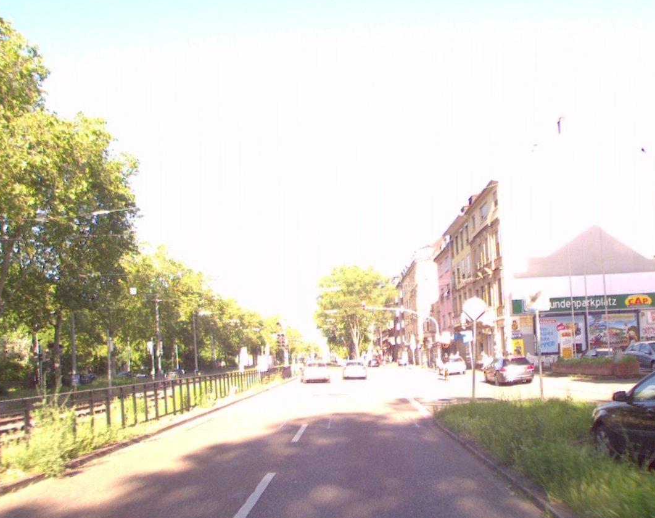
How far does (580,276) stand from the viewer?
4317cm

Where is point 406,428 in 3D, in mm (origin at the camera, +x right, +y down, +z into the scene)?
(1707, 3604, 12434)

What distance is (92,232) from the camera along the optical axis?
39705 millimetres

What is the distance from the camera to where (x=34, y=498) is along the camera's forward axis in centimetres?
650

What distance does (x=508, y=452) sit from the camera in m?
7.43

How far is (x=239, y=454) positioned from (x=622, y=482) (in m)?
6.08

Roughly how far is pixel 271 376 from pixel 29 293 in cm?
1867

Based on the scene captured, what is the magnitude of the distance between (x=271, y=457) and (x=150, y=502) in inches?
113

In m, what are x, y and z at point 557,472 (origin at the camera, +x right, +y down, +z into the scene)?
(2.33, 2.12, 5.71)

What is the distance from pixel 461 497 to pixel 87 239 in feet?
127

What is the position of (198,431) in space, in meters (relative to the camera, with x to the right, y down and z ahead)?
(-2.76, 3.67, 12.53)

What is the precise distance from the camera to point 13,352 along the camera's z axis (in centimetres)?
7830

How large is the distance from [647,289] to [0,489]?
4516 cm

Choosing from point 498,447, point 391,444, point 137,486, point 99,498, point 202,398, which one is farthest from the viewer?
point 202,398

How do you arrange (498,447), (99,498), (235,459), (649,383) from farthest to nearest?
(235,459), (498,447), (649,383), (99,498)

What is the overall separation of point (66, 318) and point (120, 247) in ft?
55.1

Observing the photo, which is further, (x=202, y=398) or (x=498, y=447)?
(x=202, y=398)

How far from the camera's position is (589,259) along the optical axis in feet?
141

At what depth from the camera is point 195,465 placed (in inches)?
326

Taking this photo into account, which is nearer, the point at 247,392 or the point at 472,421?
the point at 472,421

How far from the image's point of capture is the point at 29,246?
142 feet

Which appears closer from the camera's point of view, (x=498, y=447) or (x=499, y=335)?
(x=498, y=447)

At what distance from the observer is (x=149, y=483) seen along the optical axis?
23.2 ft
